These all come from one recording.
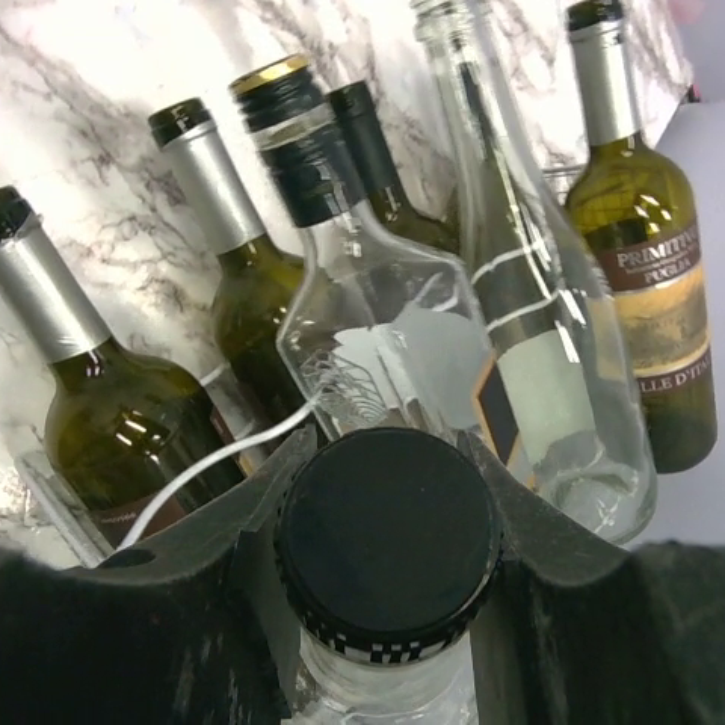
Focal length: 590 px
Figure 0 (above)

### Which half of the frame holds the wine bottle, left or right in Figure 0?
Right.

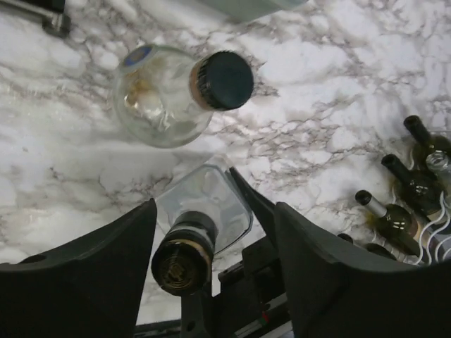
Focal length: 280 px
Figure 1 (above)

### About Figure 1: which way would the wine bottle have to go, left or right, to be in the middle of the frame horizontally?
Left.

